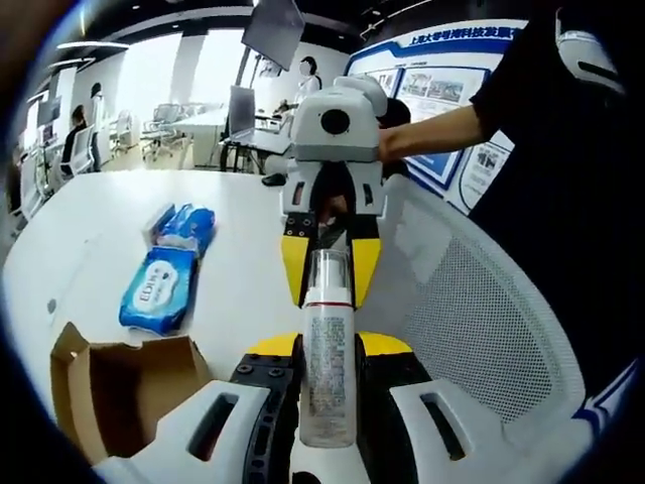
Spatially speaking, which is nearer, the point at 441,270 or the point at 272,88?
the point at 441,270

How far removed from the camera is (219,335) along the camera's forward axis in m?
0.268

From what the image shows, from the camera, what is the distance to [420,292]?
0.874 feet

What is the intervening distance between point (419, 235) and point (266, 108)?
4.171 meters

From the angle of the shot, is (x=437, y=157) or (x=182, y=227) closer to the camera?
(x=182, y=227)

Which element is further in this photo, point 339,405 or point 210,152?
point 210,152

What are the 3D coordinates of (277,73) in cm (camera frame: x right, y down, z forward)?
(-42.5, -133.8, 128.1)

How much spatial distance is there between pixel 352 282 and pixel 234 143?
0.854 m

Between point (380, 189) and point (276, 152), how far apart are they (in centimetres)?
72.9

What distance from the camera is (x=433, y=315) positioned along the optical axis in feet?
0.795

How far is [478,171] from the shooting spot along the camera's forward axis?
3.771 feet

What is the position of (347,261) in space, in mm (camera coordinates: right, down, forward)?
(11, 15, 142)

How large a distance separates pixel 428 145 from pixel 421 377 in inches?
12.37

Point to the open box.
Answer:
[110, 388]

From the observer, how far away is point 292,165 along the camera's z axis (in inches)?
7.31

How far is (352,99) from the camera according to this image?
14.1cm

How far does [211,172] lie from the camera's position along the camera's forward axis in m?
0.703

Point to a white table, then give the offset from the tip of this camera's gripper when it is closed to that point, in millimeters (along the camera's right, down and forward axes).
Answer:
(233, 212), offset (-264, -126, 413)

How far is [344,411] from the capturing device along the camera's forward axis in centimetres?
7.7
